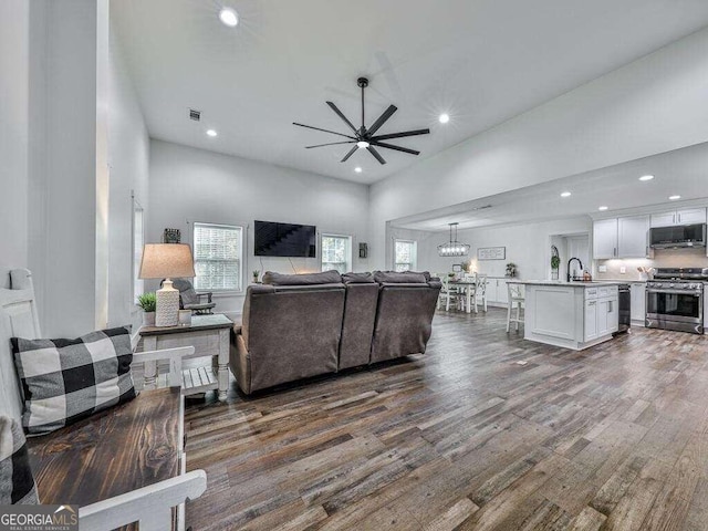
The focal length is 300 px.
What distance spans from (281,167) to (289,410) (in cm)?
558

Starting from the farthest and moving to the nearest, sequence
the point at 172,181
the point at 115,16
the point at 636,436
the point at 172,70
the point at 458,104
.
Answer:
the point at 172,181 > the point at 458,104 > the point at 172,70 > the point at 115,16 > the point at 636,436

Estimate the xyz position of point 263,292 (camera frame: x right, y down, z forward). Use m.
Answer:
(-0.71, 0.21, 2.34)

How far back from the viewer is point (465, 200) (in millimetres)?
5246

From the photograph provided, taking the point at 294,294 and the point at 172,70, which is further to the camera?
the point at 172,70

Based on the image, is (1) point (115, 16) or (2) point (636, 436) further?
(1) point (115, 16)

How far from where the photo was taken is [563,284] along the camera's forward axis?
4.22 m

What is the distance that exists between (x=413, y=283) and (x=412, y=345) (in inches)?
29.4

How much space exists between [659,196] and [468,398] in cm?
529

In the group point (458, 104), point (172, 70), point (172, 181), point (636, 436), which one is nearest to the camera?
point (636, 436)

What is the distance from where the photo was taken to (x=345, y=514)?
1.34 metres

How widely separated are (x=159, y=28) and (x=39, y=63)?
1.99m

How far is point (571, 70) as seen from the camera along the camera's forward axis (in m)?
3.42

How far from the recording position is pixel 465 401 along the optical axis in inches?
96.8

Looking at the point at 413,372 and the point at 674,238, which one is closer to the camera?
the point at 413,372

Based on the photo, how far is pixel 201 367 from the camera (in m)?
3.04

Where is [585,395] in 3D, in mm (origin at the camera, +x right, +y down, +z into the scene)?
(2022, 1134, 2580)

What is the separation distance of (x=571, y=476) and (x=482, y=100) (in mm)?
4191

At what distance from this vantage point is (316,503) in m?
1.40

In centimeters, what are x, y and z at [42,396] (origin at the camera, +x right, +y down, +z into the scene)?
(-116, 49, 110)

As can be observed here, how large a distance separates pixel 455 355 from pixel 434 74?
3425mm

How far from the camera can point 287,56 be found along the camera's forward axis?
3.25 m

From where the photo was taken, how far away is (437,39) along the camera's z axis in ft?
9.82
